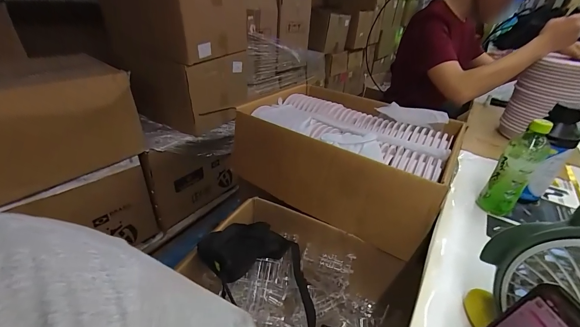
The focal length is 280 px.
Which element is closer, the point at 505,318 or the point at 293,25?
the point at 505,318

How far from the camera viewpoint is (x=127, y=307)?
0.182m

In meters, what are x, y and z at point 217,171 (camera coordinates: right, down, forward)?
(-0.390, 0.045, 1.500)

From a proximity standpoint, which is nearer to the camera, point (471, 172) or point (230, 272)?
point (230, 272)

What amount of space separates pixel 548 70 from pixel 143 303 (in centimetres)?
110.0

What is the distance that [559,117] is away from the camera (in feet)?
1.820

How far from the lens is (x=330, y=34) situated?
2127mm

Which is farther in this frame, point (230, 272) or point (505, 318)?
point (230, 272)

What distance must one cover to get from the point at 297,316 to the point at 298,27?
152.6cm

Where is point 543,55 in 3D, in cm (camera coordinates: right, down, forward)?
(70.7, -30.0, 77.7)

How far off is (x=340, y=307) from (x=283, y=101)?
67.4 cm

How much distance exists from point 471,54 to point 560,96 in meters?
0.354

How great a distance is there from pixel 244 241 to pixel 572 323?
53.3 cm

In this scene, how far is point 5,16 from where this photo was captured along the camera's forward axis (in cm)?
128.5

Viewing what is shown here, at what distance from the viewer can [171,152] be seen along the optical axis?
1.185m

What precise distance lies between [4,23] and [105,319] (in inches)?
69.86

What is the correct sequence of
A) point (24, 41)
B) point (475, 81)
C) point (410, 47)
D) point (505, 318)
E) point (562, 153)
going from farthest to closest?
point (24, 41)
point (410, 47)
point (475, 81)
point (562, 153)
point (505, 318)

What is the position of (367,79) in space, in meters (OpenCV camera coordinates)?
(0.581, -0.625, 2.085)

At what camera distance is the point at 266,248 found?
2.267 ft

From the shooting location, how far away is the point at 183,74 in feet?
4.705

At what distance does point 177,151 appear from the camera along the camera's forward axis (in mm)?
1205

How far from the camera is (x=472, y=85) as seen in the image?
81.6 centimetres

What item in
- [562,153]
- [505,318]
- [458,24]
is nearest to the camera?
[505,318]
